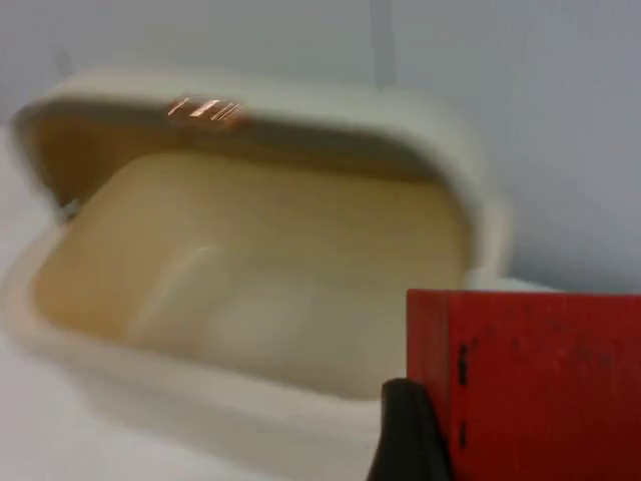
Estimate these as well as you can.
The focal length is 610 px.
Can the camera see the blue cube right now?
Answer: No.
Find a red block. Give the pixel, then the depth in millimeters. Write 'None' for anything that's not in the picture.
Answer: x=530, y=362, 99 mm
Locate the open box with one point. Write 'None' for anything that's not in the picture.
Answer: x=249, y=271
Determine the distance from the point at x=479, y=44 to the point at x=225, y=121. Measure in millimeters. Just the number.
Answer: 208
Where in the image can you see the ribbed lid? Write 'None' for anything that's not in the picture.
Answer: None
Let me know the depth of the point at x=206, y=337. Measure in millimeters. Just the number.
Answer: 562
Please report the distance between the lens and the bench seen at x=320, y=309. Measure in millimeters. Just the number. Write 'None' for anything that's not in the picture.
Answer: None
